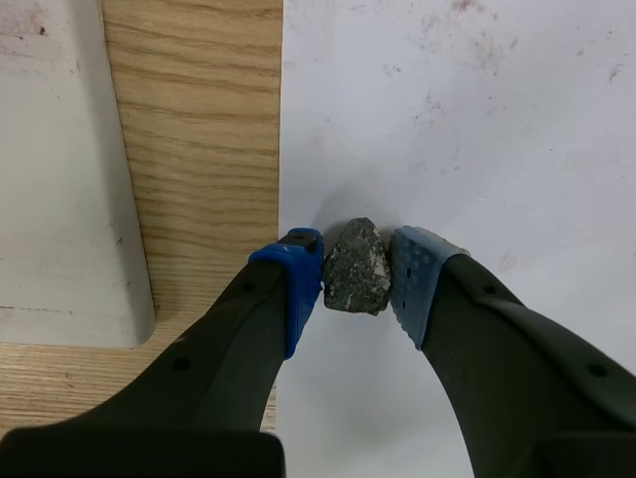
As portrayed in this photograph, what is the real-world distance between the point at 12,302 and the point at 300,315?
0.086 metres

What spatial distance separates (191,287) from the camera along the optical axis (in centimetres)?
12.9

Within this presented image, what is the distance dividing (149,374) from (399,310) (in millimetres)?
82

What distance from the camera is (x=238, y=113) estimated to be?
0.106m

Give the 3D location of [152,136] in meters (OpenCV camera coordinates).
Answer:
(-0.045, -0.028, 0.110)

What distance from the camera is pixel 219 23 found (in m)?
0.098

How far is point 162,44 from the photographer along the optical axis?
10.1 centimetres

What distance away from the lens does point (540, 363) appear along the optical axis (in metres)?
0.074

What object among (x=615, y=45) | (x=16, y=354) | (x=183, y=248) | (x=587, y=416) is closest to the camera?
(x=587, y=416)

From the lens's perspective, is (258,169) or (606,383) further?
(258,169)

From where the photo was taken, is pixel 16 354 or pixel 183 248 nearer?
pixel 183 248

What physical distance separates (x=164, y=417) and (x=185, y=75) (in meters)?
0.081

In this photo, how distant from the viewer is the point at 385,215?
0.116m

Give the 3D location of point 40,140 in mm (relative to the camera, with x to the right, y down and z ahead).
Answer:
(-68, -24, 99)

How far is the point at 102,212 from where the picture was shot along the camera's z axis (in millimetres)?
106

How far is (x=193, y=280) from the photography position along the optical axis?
5.05 inches

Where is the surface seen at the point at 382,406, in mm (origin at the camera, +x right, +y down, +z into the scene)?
(24, 61, 146)

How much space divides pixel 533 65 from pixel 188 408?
107mm

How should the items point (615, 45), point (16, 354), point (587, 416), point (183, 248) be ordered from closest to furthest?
point (587, 416) → point (615, 45) → point (183, 248) → point (16, 354)

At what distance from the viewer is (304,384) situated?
0.470 feet

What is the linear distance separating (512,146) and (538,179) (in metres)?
0.013

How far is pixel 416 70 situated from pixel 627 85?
52 mm
